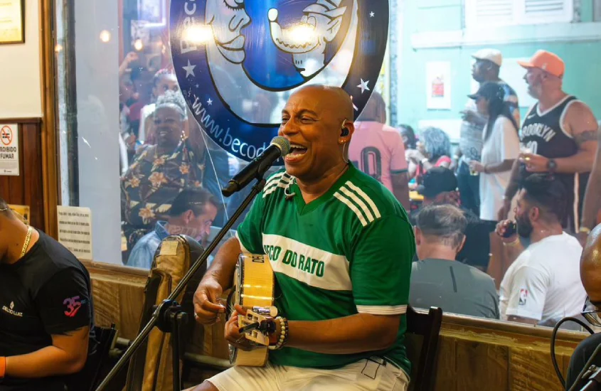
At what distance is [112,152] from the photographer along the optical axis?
11.2 feet

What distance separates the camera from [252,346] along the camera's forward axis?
201cm

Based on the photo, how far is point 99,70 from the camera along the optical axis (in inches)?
135

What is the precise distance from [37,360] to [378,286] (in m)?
1.43

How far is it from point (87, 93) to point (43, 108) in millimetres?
269

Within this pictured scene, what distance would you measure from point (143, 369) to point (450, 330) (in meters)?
1.41

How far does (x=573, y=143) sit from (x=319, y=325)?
43.4 inches

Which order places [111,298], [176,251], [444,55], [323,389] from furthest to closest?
[111,298]
[176,251]
[444,55]
[323,389]

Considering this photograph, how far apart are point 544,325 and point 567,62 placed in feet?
3.10

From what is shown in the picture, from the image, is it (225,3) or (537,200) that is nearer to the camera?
(537,200)

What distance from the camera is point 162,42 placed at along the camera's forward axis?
3172 mm

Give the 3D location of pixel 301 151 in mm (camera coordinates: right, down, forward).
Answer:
(5, -150, 2076)

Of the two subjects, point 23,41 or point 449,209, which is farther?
point 23,41

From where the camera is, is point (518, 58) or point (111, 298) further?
point (111, 298)

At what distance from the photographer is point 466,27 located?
2.36 metres

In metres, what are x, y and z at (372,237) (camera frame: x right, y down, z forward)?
(0.23, 0.13, 1.95)

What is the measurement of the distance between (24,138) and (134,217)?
0.83 m

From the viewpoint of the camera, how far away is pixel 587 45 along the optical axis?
2.13 metres

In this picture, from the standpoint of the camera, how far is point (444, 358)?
7.81 ft

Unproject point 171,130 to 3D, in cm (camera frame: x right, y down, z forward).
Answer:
(-66, -34, 318)

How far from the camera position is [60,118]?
350 centimetres

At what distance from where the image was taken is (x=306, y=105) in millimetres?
2090

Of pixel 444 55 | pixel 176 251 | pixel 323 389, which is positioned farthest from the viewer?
pixel 176 251
